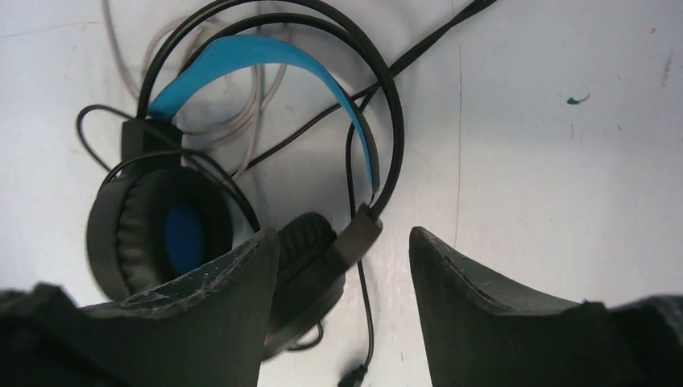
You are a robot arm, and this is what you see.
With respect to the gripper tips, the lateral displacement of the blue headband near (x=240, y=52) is 6.0 cm to the left.
